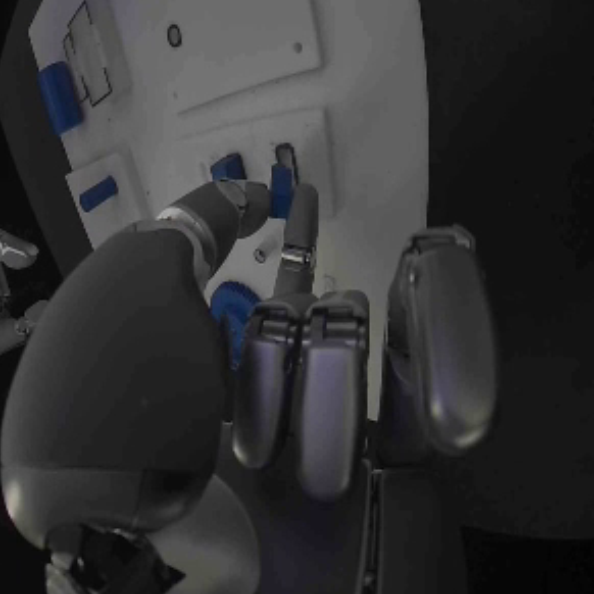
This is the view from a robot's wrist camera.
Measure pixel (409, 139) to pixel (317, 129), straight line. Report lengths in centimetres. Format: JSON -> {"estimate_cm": 4.6}
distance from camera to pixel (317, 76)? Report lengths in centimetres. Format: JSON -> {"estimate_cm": 12.4}
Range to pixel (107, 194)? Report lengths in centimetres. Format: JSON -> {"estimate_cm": 20.2}
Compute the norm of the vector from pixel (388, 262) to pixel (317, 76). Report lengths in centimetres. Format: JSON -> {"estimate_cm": 9.2}
